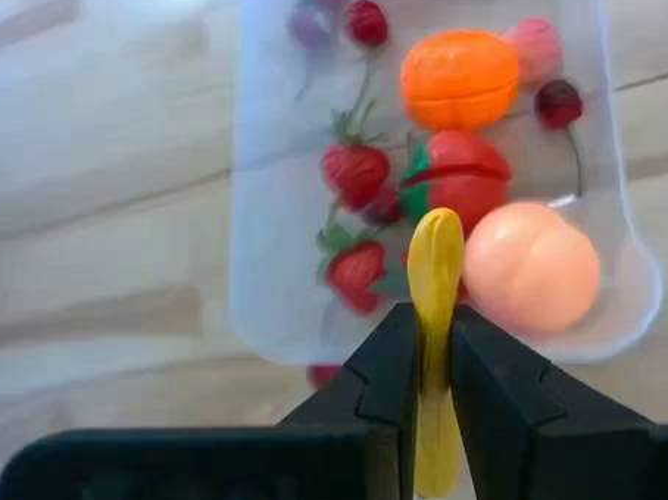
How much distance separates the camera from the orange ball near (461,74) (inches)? Maybe 7.6 in.
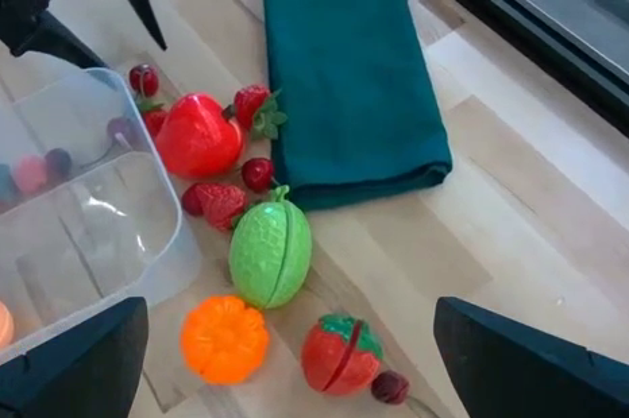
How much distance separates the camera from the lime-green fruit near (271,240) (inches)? Maybe 10.2 in.
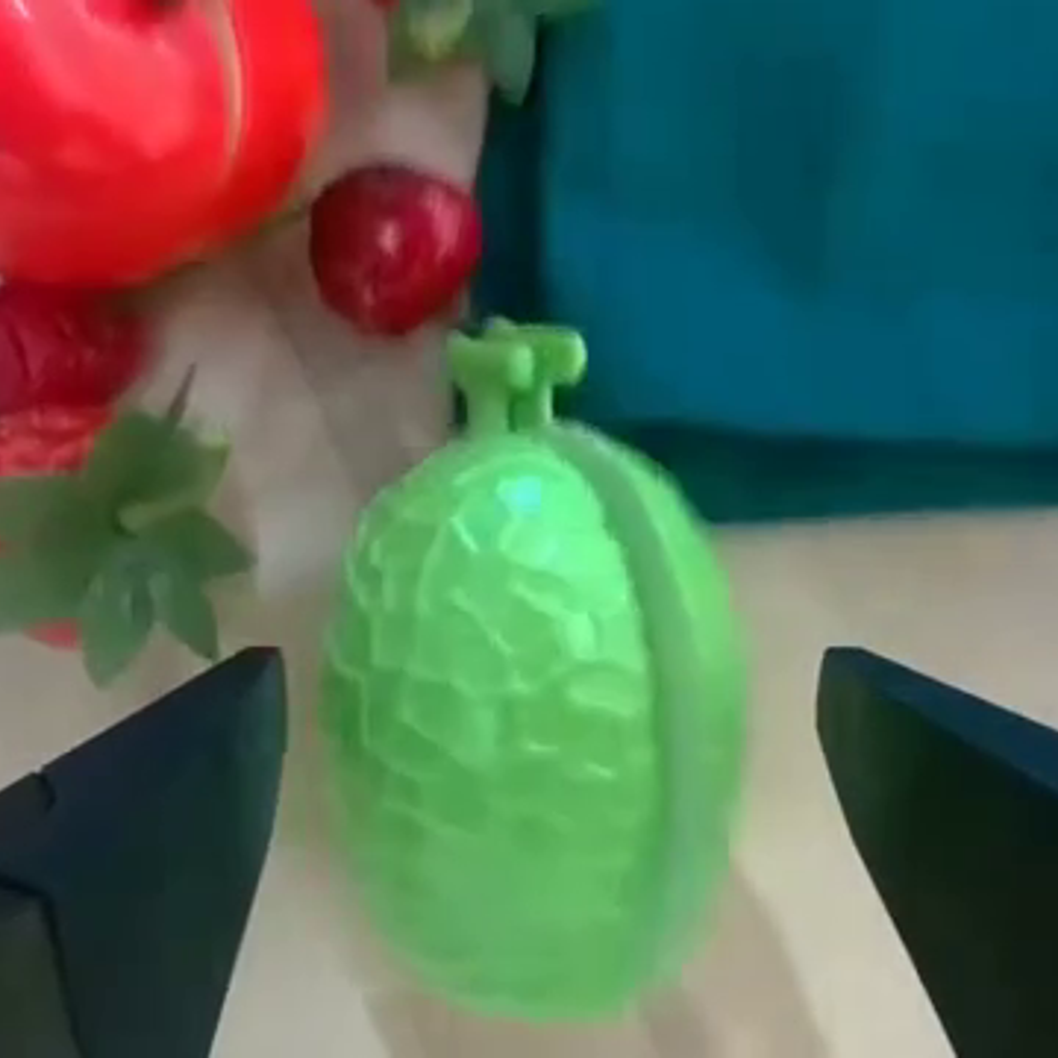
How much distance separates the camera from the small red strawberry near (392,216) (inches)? Maybe 4.8 in.
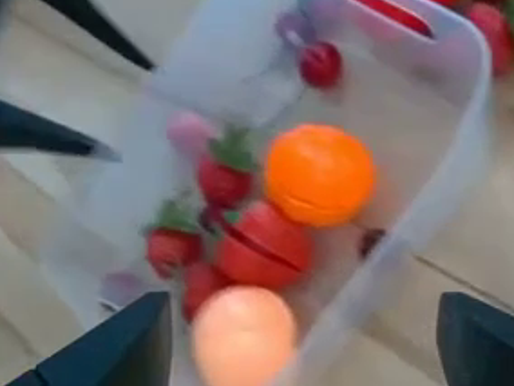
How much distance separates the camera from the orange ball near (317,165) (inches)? Maybe 10.5 in.
